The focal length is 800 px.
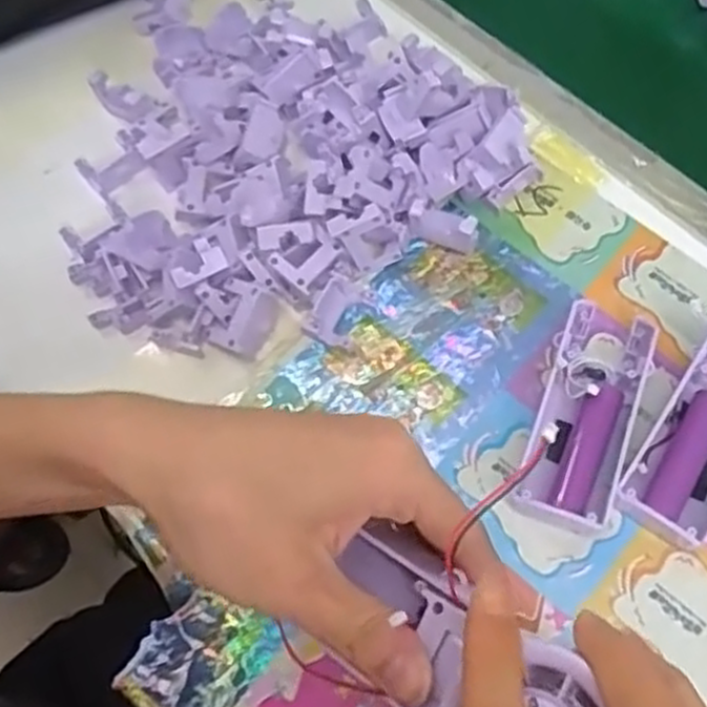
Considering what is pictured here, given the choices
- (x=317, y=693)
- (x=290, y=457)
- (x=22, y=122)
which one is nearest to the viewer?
(x=290, y=457)

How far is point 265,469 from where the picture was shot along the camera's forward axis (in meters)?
0.252

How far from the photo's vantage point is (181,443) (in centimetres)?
26.2

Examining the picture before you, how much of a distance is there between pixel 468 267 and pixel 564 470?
0.391 ft

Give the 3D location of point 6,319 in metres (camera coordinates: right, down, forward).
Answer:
(-0.200, -0.020, 0.494)

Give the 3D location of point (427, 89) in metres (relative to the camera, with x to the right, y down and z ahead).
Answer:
(0.040, -0.141, 0.421)

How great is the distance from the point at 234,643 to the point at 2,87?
0.359 meters

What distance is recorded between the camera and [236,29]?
48.0 centimetres

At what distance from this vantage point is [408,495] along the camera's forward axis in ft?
0.855

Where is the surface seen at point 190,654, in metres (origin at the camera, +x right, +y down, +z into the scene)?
(-0.071, 0.135, 0.375)

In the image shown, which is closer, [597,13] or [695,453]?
[695,453]

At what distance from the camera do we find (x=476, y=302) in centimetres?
41.4

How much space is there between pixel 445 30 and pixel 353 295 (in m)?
0.207

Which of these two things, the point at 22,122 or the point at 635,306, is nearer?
the point at 635,306

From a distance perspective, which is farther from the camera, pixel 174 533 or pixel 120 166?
pixel 120 166

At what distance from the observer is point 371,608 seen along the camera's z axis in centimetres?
25.9

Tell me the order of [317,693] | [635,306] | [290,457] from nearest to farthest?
1. [290,457]
2. [317,693]
3. [635,306]

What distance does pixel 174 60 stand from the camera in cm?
49.0

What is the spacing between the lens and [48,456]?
0.883 ft

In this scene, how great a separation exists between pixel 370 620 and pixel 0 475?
129mm

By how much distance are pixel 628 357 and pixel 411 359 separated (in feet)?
0.359

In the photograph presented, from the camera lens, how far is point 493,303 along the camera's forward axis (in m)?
0.412

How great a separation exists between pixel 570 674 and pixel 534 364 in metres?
0.201
